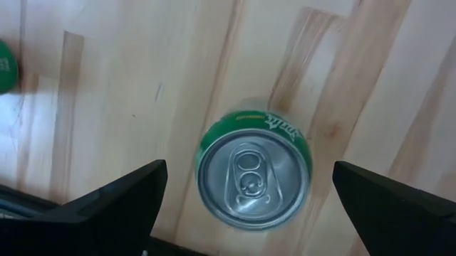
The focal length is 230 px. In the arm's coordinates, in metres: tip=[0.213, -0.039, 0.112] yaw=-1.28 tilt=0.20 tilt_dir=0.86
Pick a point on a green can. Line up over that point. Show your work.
Green can: at (254, 167)
Going straight down, the gripper lands at: (251, 170)
Gap right in the picture ≈ 0.001 m
Gap up in the picture ≈ 0.001 m
Picture right, in the arm's axes = (cos(yaw), sin(yaw)) = (cos(-1.28), sin(-1.28)) = (0.287, -0.958)
Picture up, in the arm's axes = (-sin(yaw), cos(yaw)) = (0.958, 0.287)
Move = gap right × picture right + gap up × picture up = 0.001 × (0.287, -0.958) + 0.001 × (0.958, 0.287) = (0.001, -0.001) m
New position = tip + move = (0.213, -0.039) + (0.001, -0.001) = (0.214, -0.040) m
Length of the move = √(0.001² + (-0.001)²) = 0.001 m
Lined up already (within 0.02 m)? 0.001 < 0.02, so yes
